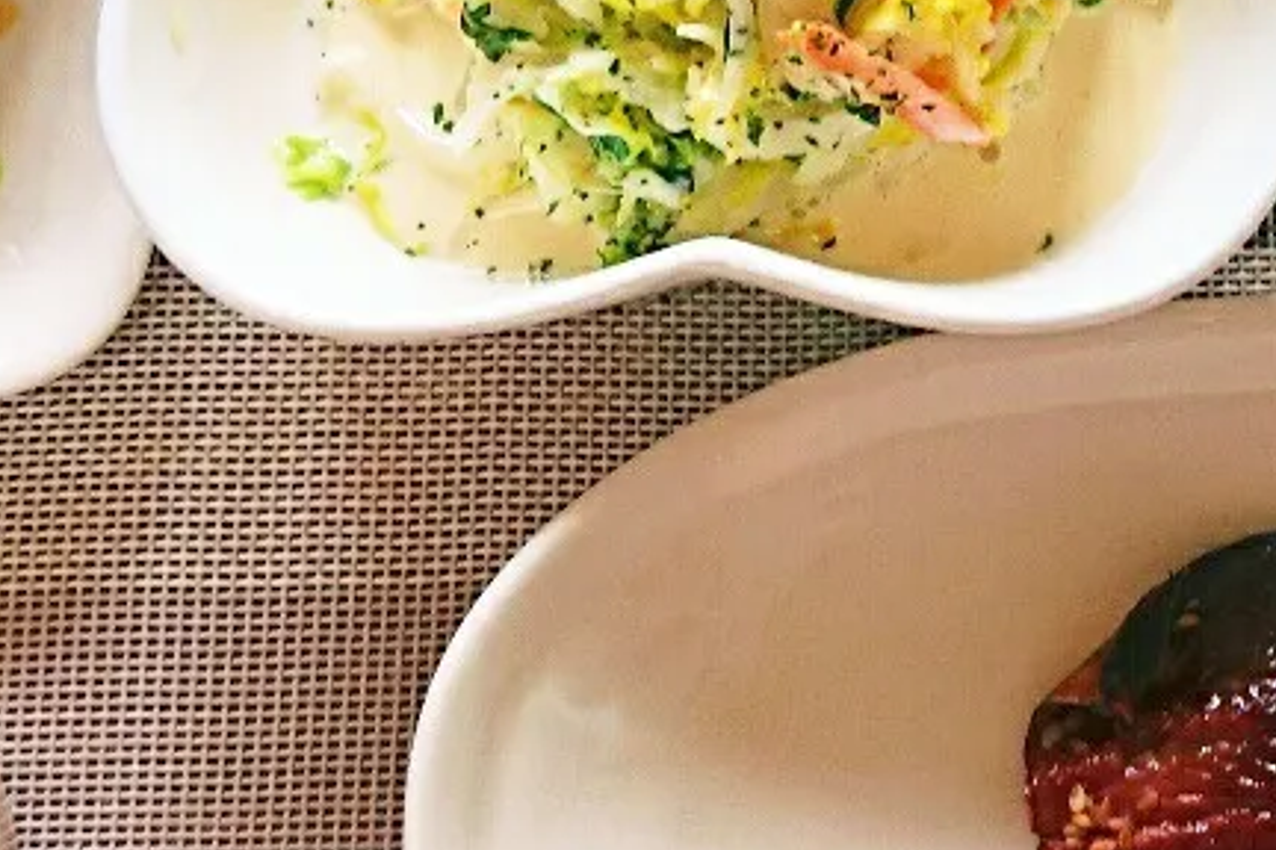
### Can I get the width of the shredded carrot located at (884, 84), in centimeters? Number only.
0.5

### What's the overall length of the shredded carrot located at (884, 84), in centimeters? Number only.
2.3

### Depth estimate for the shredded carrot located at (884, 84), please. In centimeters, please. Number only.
37.0

